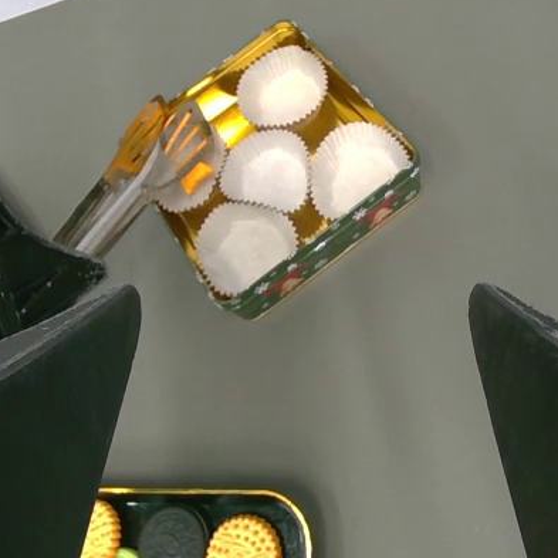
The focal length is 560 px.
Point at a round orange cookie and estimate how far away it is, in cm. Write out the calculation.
Pixel: (246, 535)
Endpoints: (213, 535), (277, 535)
Size in the image = 277 - 213 = 64 px
Real size ~ 4.1 cm
Distance from the camera = focal length * real size / size in the image = 560 * 4.1 / 64 = 35.9 cm
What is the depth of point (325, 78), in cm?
41.9
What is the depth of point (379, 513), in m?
0.34
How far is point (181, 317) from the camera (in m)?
0.41
